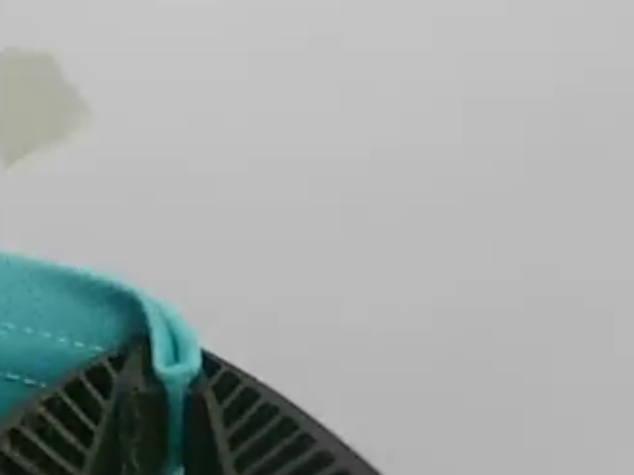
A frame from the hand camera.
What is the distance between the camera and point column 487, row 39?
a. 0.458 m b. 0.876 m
a
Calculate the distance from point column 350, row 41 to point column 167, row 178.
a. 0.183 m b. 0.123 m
b
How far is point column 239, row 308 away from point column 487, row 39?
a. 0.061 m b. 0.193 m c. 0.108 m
b
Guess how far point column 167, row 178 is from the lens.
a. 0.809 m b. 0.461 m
b
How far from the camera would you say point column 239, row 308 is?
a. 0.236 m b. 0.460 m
b
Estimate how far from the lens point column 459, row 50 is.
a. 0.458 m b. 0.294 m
a
